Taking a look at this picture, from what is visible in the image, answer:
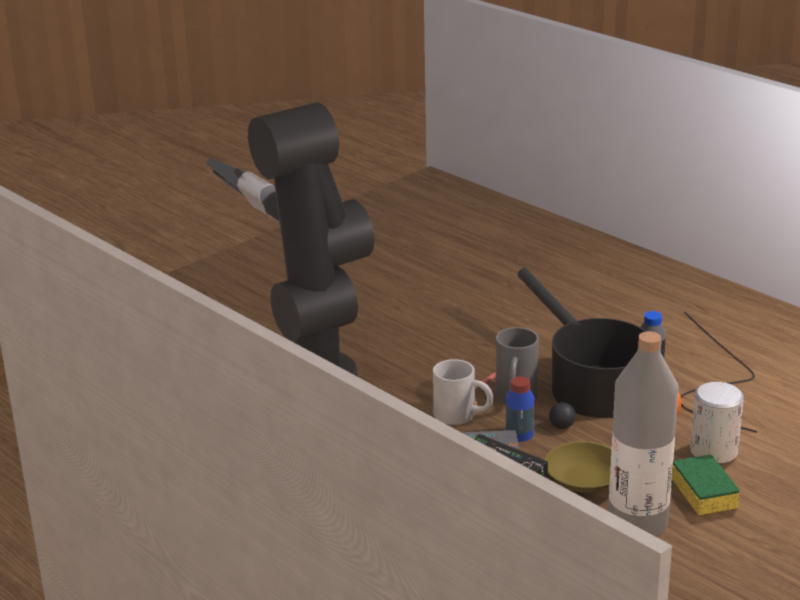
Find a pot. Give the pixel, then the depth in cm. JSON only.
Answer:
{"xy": [586, 350], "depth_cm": 255.4}

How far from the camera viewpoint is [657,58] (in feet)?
9.135

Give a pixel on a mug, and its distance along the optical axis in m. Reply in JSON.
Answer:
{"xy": [456, 392], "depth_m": 2.393}

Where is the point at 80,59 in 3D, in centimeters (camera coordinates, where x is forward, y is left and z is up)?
(543.3, 117.1, 88.2)

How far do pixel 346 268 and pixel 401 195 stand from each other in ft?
1.184

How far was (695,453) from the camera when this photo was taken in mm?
2315

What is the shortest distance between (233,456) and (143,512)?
1.220ft

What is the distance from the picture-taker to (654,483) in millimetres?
2103

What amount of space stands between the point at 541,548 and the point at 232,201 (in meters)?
3.198

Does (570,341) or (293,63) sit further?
(293,63)

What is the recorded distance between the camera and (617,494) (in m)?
2.133

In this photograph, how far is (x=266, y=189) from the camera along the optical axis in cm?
253.1

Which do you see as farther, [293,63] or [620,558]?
[293,63]

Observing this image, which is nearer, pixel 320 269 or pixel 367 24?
pixel 320 269

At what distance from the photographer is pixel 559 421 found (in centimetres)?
238.0

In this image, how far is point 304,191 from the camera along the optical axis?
7.719 ft

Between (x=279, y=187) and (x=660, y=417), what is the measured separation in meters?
0.721

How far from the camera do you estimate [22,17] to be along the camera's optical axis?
5330 mm

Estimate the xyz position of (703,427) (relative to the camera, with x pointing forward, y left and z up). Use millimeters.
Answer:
(2281, -467, -196)
